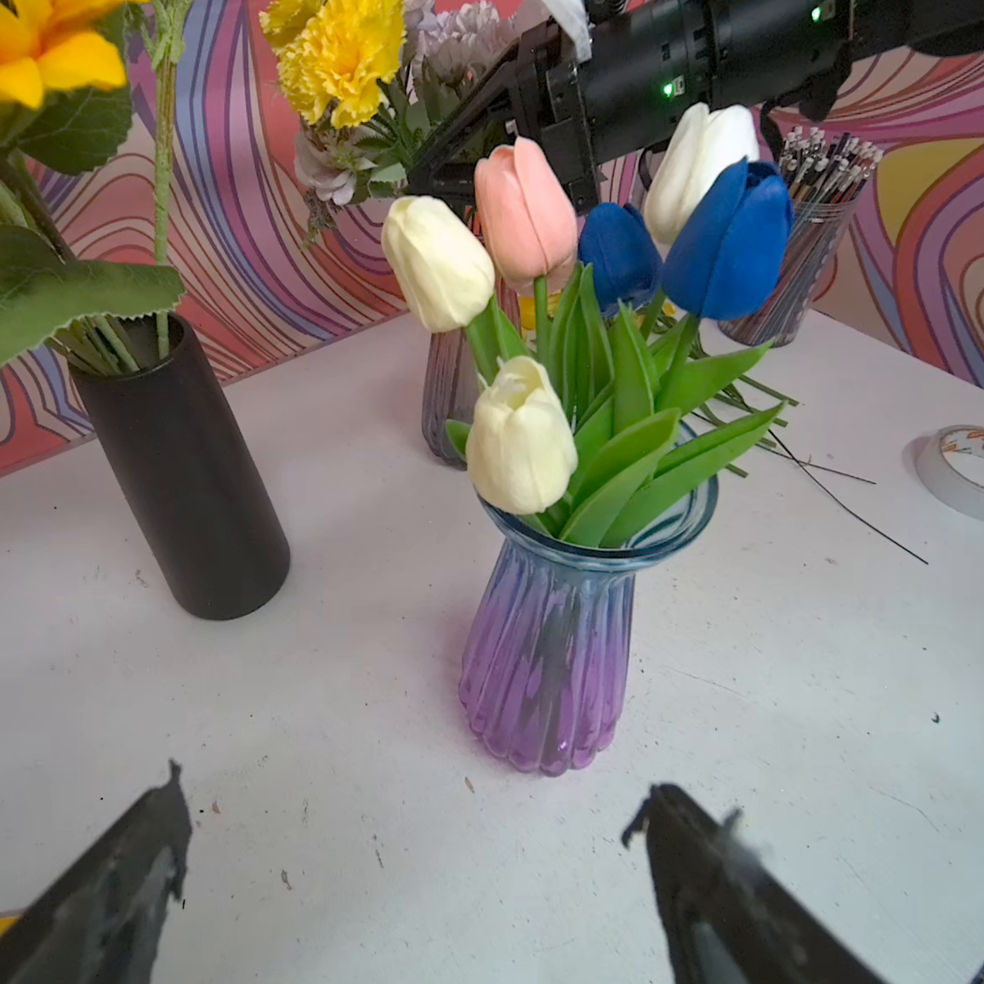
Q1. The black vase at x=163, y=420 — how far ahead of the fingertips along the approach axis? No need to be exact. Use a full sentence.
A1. Along the tool axis, the black vase at x=163, y=420 sits beyond the tool tip by 25 cm.

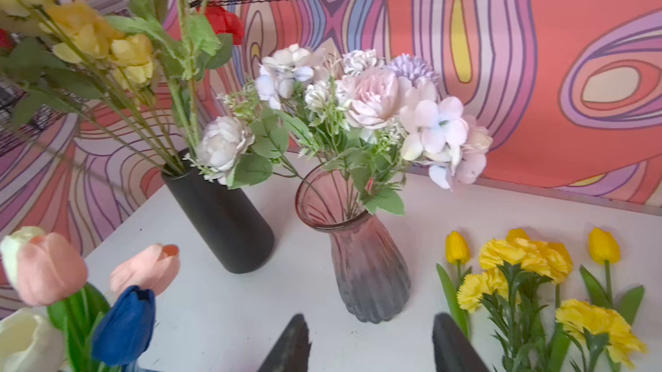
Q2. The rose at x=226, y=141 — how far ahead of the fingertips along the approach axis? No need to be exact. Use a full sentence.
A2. Along the tool axis, the rose at x=226, y=141 sits beyond the tool tip by 21 cm.

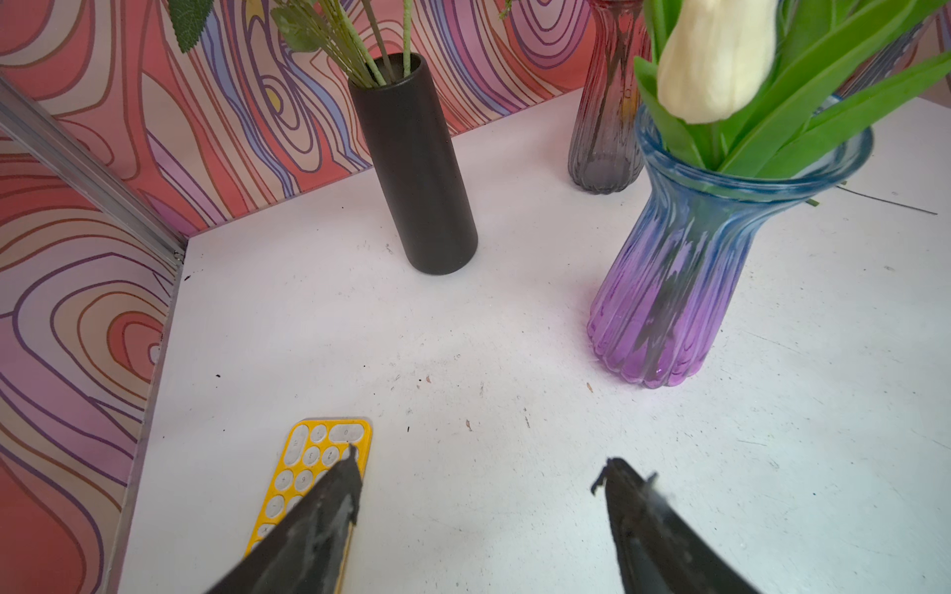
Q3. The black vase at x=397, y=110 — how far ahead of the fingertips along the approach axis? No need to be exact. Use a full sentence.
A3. Along the tool axis, the black vase at x=397, y=110 sits beyond the tool tip by 25 cm.

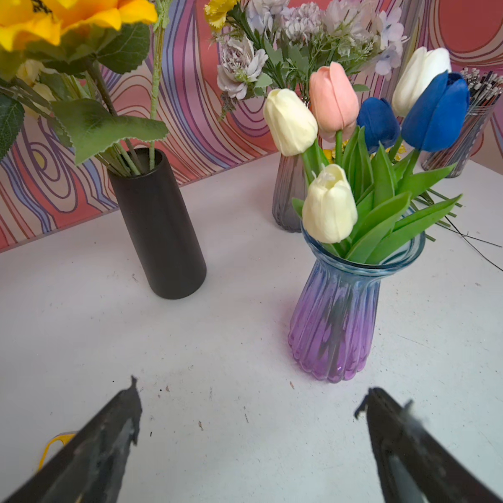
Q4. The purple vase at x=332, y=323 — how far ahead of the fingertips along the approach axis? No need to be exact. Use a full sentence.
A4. Along the tool axis, the purple vase at x=332, y=323 sits beyond the tool tip by 16 cm.

